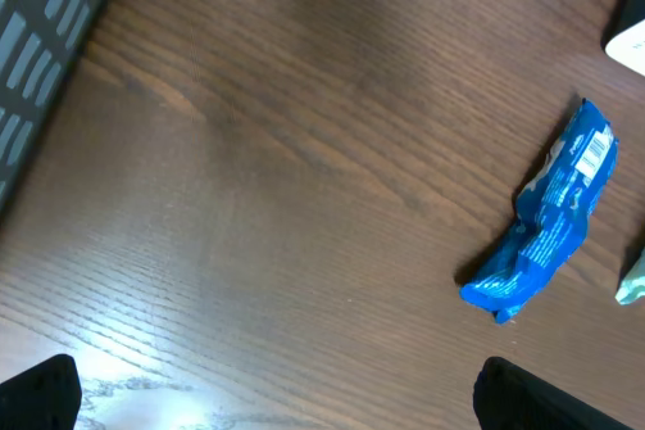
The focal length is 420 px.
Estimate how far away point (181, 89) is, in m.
0.284
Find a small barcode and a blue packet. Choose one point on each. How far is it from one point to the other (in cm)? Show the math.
Small barcode: at (593, 159), depth: about 30.5 cm
Blue packet: at (558, 199), depth: about 29.9 cm
Gap in the image plane: about 4.3 cm
Depth gap = 30.5 - 29.9 = 0.6 cm
Total distance = sqrt(gap in the image plane^2 + depth gap^2) = sqrt(4.3^2 + 0.6^2) = 4.3 cm
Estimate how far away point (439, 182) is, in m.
0.324
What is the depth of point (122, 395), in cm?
29.1
